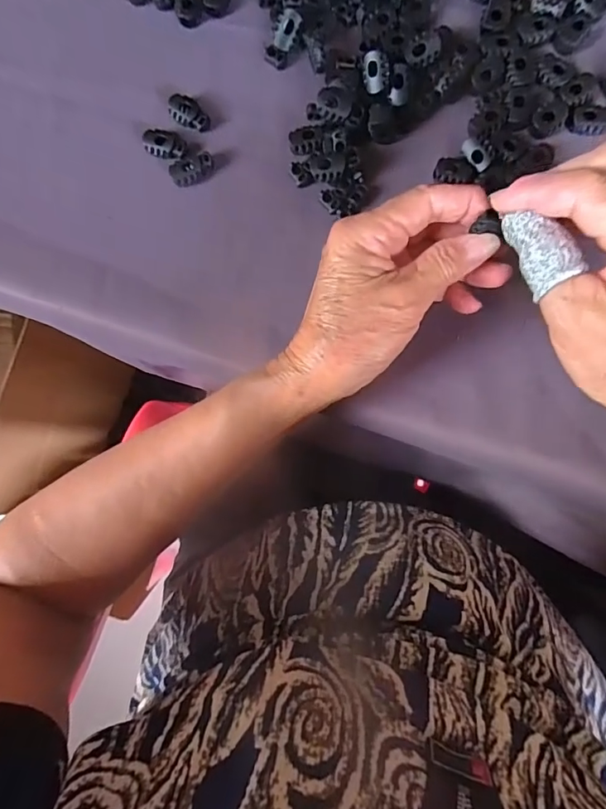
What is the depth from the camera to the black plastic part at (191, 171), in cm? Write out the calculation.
Opposite edges: (173, 181), (212, 157)
Physical size across the line of sight ~ 3.0 cm
Apparent size = sqrt((212 - 173)**2 + (181 - 157)**2) = 46 px
Focal length ~ 470 px
Distance = focal length * physical size / apparent size = 470 * 3.0 / 46 = 30.7 cm
